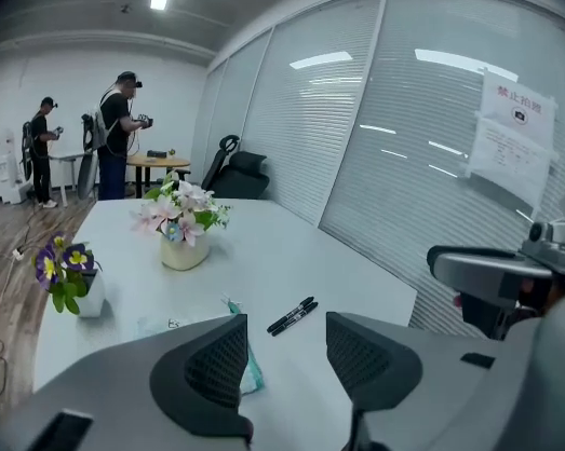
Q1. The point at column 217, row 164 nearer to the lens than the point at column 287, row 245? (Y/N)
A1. N.

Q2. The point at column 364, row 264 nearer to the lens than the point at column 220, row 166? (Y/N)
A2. Y.

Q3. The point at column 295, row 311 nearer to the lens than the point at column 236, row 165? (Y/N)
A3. Y.

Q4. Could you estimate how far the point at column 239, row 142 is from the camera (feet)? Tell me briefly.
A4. Estimated at 4.8 ft.

